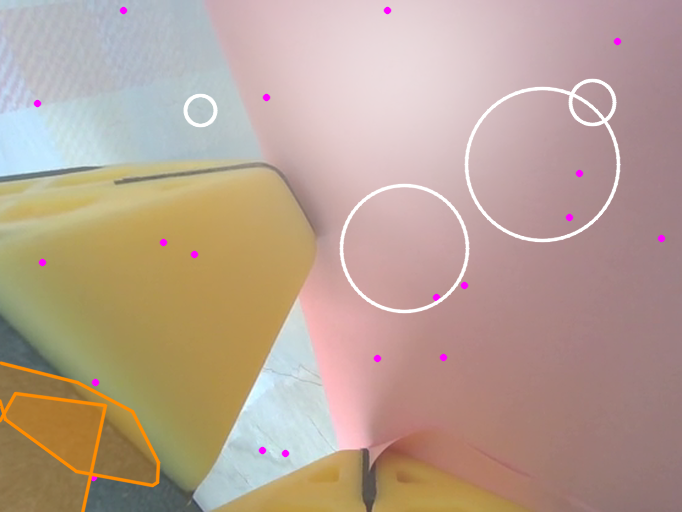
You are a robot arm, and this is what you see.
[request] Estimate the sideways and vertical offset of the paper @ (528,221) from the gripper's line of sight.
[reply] Right 0.6 inches; up 2.3 inches.
